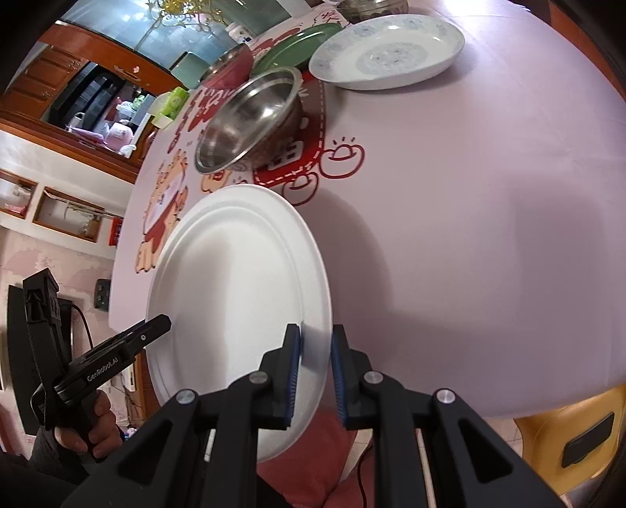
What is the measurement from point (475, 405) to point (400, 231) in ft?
0.404

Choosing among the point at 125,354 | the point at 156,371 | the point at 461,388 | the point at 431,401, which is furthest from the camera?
the point at 156,371

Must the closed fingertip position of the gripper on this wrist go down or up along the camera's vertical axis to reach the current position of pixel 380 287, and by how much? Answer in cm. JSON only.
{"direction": "up", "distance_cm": 2.5}

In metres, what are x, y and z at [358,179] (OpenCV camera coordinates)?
(0.035, -0.070, 0.175)

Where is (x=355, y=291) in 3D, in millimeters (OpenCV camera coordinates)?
(28, 15, 158)

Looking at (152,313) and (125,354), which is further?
(152,313)

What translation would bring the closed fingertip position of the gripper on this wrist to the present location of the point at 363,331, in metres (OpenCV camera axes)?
(0.031, 0.004, 0.020)

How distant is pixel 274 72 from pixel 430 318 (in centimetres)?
29.4

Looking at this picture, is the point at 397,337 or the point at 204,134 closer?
the point at 397,337

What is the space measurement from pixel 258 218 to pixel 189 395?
127mm

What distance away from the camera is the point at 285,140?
0.680 ft

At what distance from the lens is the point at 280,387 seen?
3.07 inches

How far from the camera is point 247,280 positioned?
175 mm

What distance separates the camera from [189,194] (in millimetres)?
324

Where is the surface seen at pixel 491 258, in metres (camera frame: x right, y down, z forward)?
(0.107, -0.007, 0.116)

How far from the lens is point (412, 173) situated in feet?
0.499

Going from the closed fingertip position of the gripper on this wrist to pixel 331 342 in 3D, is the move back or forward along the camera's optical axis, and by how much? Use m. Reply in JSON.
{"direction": "back", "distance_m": 0.019}

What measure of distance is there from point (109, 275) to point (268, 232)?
1937 millimetres

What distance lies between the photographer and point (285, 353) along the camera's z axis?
0.321 ft

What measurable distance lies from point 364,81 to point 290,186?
0.396 feet

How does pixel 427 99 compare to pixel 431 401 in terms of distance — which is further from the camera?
pixel 427 99

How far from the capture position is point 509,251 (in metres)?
0.110

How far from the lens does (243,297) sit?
175 millimetres

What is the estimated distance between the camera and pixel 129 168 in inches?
42.43

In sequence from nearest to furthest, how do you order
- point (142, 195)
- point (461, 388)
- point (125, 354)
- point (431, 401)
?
point (431, 401) < point (461, 388) < point (125, 354) < point (142, 195)

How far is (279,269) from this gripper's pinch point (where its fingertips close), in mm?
52

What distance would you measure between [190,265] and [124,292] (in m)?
0.390
